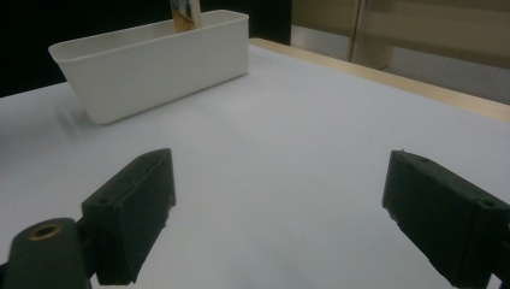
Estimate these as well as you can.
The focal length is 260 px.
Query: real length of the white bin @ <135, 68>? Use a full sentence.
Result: The estimate for the length of the white bin @ <135, 68> is 25.6 cm.
